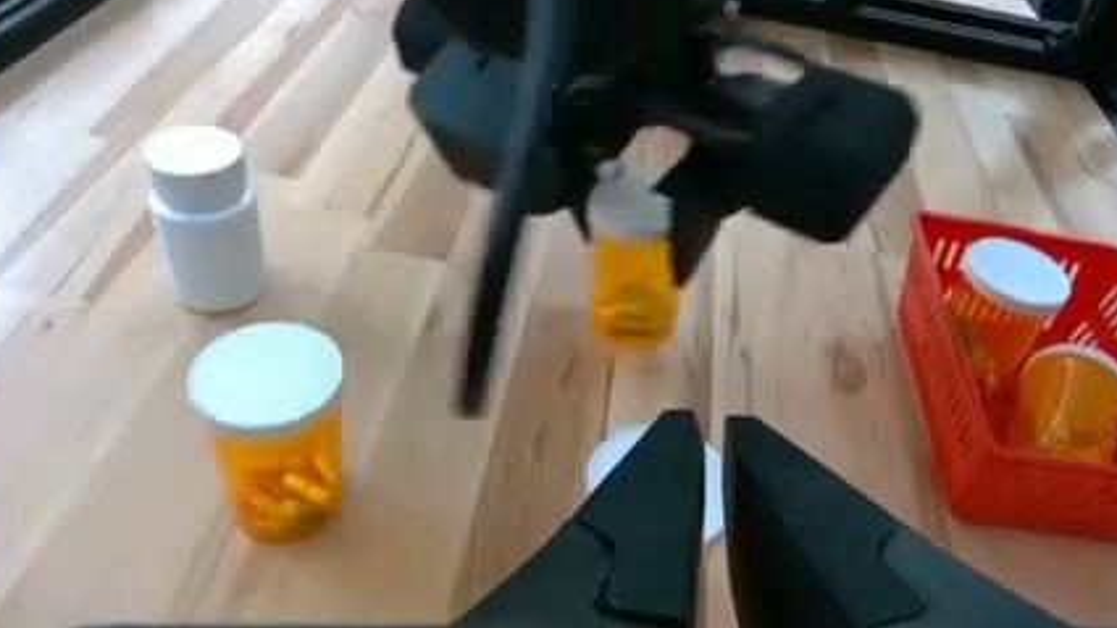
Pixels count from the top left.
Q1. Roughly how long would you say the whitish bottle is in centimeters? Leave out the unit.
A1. 7.8

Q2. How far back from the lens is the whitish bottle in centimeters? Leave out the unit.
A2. 33.5

